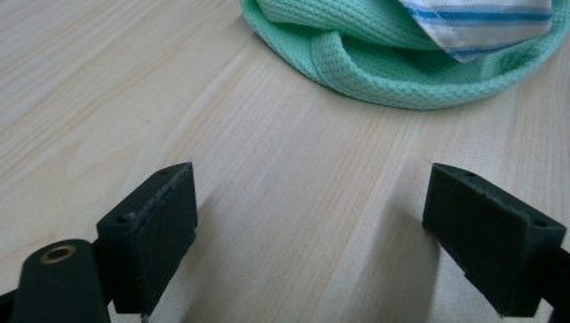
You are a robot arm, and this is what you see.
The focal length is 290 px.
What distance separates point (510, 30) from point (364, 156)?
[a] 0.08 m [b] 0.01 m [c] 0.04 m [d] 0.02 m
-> [a] 0.08 m
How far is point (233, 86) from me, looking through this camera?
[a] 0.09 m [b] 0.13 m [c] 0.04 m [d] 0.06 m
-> [b] 0.13 m
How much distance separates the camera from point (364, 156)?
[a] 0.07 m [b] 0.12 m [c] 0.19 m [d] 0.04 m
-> [b] 0.12 m
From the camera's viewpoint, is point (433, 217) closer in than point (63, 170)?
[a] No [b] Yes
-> [b] Yes
